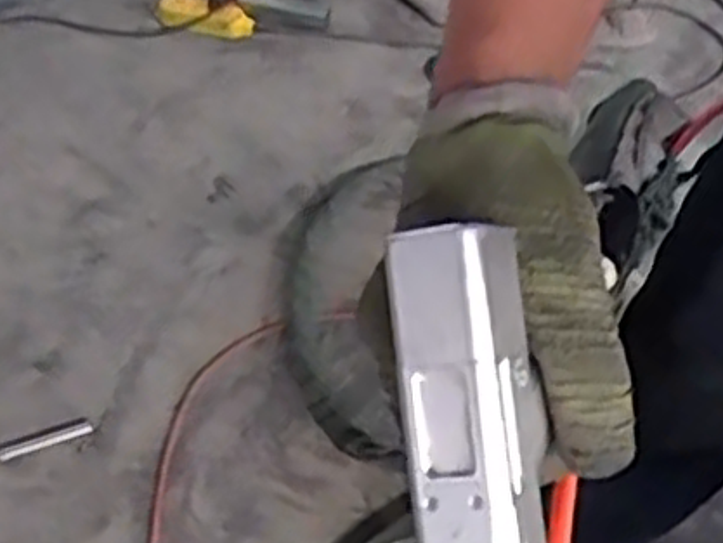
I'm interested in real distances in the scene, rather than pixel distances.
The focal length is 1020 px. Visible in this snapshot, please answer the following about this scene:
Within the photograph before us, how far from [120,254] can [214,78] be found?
1.309 ft

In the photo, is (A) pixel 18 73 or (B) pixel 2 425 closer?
(B) pixel 2 425

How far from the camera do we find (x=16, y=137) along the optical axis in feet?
5.372

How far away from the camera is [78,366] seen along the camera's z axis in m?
1.393

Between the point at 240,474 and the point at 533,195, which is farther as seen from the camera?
the point at 240,474

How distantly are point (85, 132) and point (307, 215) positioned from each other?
0.400 meters

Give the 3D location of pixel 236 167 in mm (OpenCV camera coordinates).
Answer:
(-200, -166, 1633)

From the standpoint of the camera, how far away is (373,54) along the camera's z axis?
70.05 inches

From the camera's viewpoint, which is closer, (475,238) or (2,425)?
(475,238)

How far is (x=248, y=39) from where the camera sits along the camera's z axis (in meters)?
1.811

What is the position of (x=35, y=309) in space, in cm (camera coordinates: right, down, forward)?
(-46.8, 5.5, 145.4)

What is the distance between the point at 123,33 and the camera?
1.805 m

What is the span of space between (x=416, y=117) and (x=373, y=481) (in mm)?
641

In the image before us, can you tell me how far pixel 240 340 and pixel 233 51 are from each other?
60.5 centimetres

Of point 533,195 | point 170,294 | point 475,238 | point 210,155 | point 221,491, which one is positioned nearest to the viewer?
point 475,238

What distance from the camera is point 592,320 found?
1.123 feet

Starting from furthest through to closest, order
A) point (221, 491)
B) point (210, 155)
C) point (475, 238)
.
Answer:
1. point (210, 155)
2. point (221, 491)
3. point (475, 238)

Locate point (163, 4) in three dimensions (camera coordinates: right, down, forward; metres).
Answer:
(-0.348, -0.469, 1.796)

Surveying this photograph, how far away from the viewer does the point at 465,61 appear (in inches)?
15.53

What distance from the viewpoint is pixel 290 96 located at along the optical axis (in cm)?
173.5

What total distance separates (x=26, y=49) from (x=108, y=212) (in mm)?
376

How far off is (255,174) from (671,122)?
111.0 centimetres

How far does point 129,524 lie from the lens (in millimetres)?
1270
